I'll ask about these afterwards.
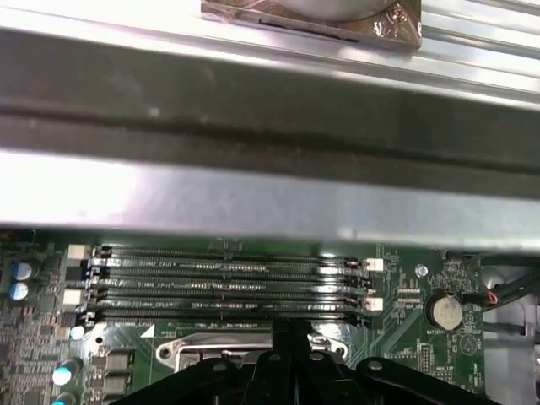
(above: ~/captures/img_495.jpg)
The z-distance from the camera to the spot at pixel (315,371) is 3.9 inches.
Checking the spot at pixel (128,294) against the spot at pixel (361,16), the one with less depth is the spot at pixel (128,294).
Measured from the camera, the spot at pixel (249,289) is 7.1 inches away.
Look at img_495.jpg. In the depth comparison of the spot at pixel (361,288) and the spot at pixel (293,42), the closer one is the spot at pixel (361,288).
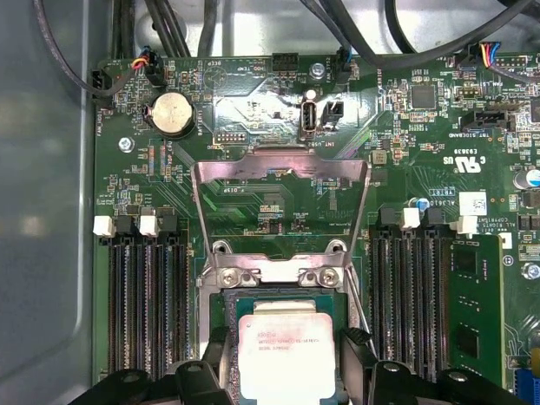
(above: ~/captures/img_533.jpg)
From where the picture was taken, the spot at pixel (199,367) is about 4.3 inches away.
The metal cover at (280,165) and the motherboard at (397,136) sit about 2.3 inches from each other.
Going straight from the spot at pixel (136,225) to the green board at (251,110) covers 3.1 inches.
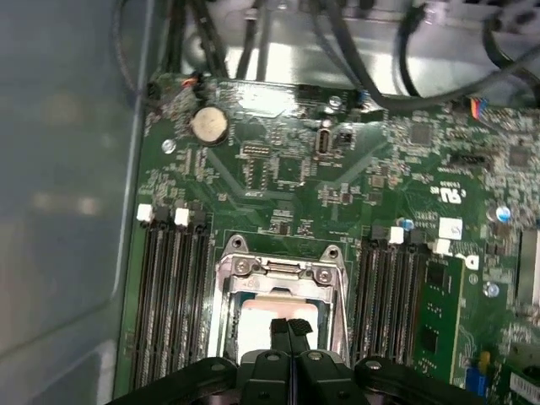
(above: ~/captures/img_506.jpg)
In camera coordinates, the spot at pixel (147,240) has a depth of 7.6 inches.
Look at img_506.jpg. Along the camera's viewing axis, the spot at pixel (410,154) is 7.7 inches out.
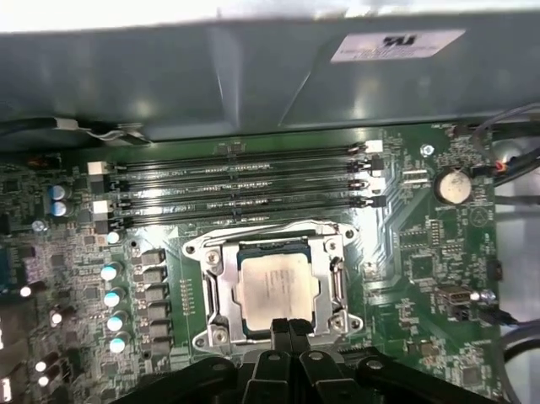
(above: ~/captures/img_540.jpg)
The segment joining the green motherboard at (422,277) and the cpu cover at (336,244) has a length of 2.4 inches.
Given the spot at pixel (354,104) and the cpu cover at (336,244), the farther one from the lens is the cpu cover at (336,244).
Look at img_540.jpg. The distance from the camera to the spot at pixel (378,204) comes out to 7.4 inches.
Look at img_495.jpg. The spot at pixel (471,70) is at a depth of 10.2 inches.
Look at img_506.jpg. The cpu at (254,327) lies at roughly 7.3 inches from the camera.
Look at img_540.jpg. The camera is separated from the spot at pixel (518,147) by 8.8 inches.
